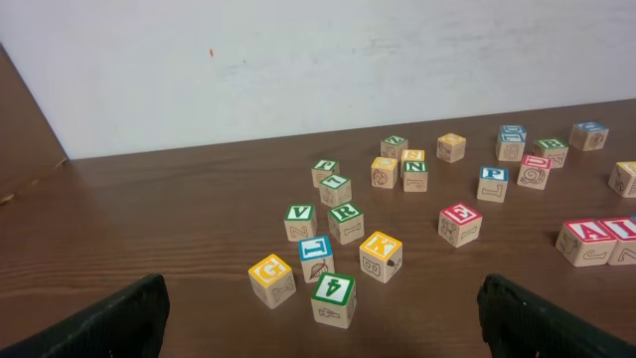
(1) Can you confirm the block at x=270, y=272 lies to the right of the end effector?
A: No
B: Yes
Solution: A
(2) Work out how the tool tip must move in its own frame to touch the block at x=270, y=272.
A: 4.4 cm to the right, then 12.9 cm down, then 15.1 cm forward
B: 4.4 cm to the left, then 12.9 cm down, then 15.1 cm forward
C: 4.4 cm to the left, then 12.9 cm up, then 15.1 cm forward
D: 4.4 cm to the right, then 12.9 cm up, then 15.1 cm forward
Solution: B
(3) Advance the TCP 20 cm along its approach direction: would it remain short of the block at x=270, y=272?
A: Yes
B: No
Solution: B
